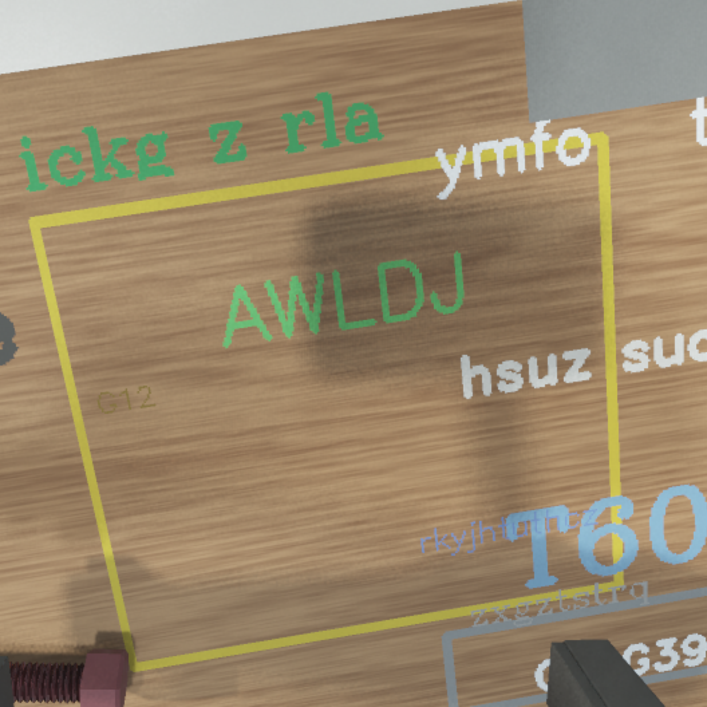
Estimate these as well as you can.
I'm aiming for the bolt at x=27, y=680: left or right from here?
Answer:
Left.
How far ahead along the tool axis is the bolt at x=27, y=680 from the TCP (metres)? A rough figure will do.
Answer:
About 0.04 metres.
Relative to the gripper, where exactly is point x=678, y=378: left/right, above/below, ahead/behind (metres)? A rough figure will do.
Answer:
0.11 metres right, 0.04 metres up, 0.06 metres forward.
